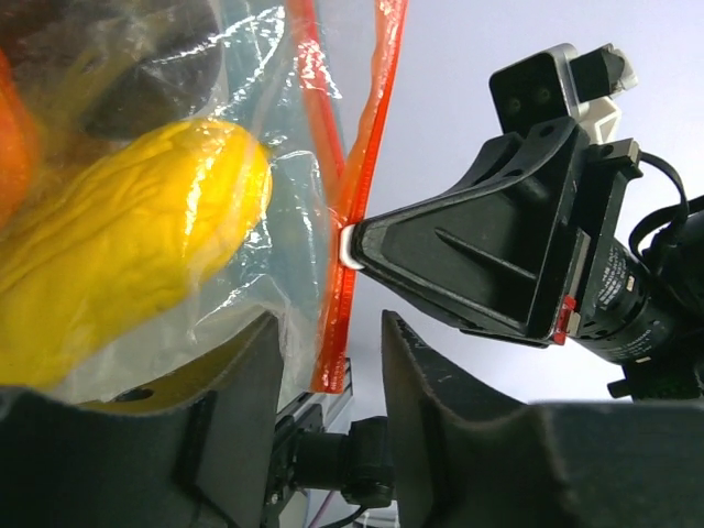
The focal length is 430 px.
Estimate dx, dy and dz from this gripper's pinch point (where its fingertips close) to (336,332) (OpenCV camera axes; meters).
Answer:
(0.001, 0.005, 0.001)

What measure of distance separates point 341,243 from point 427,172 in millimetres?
618

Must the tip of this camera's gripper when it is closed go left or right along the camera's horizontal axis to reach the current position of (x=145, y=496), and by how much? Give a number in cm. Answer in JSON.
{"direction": "left", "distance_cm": 2.1}

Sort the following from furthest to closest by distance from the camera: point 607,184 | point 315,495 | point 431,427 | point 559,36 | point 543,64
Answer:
point 559,36
point 315,495
point 543,64
point 607,184
point 431,427

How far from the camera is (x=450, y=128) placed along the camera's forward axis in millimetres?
722

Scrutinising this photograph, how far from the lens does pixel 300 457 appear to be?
19.37 inches

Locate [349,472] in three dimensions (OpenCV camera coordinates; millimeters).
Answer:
(-1, 219, 457)

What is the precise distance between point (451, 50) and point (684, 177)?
16.15 inches

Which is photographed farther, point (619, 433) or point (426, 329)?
point (426, 329)

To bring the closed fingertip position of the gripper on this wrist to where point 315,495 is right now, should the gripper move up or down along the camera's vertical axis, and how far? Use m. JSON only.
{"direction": "down", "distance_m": 0.292}

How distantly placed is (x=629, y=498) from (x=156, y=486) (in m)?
0.055

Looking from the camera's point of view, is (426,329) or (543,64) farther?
(426,329)

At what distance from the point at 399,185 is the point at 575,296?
595 mm

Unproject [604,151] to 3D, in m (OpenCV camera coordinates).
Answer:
(0.113, -0.052, 0.190)

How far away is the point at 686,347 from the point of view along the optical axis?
0.778 feet

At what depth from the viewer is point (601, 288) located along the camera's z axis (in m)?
0.199

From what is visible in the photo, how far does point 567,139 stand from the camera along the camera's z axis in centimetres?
19.0

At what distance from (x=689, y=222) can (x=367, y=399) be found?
2.168 feet

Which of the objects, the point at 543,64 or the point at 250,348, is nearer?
the point at 250,348

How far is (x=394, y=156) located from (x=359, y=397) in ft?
1.456

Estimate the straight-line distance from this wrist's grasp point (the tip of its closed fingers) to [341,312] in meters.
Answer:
0.004

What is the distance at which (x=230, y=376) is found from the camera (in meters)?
0.085

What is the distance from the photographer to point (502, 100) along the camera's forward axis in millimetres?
243

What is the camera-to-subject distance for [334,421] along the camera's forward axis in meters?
0.702

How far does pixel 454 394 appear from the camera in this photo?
7.8cm

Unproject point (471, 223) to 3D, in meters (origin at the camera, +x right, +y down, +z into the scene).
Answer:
(0.049, -0.017, 0.174)

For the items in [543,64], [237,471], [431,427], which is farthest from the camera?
[543,64]
